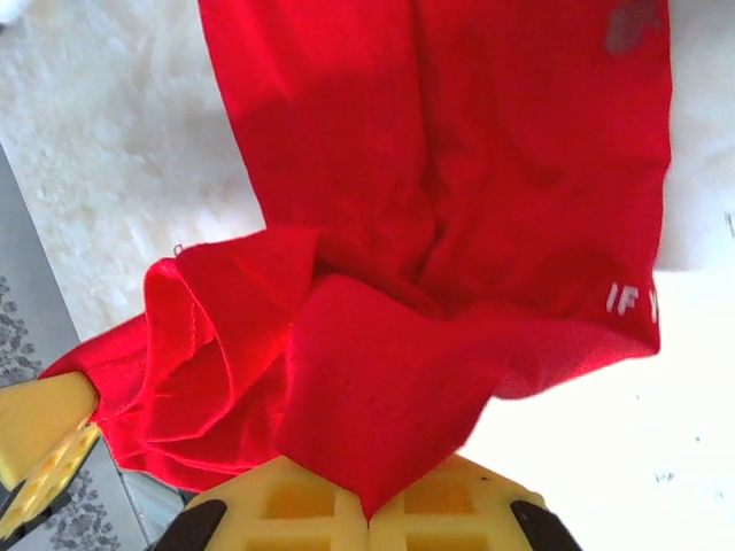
Judging by depth only, is the surface at 416,231 nearer to the viewer than the surface at 391,389?
A) Yes B) No

B

How far is the surface at 517,504 from me, looking through this camera?
A) 4.3 centimeters B) 6.2 centimeters C) 2.1 centimeters D) 3.0 centimeters

B

What's the camera's distance to the surface at 278,172?
A) 25.8 centimeters B) 9.9 centimeters C) 16.0 centimeters

A

Need depth of the surface at 0,410 from the camera.
A) 15.6 centimeters B) 31.9 centimeters C) 65.3 centimeters

A

